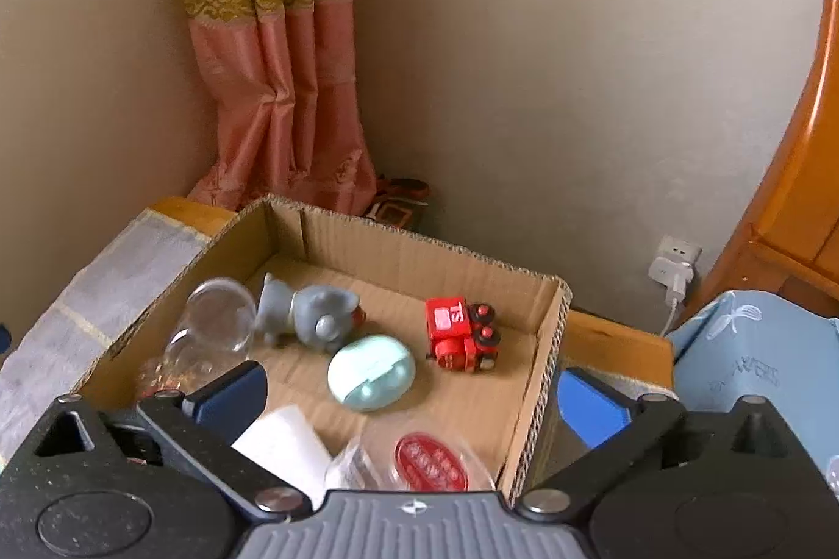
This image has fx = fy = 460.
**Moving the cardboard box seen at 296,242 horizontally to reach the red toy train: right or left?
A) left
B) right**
B)

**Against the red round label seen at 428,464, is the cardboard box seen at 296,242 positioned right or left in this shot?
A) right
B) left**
B)

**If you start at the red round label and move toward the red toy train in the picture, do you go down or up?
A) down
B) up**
B)

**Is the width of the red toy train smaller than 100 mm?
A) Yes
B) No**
A)

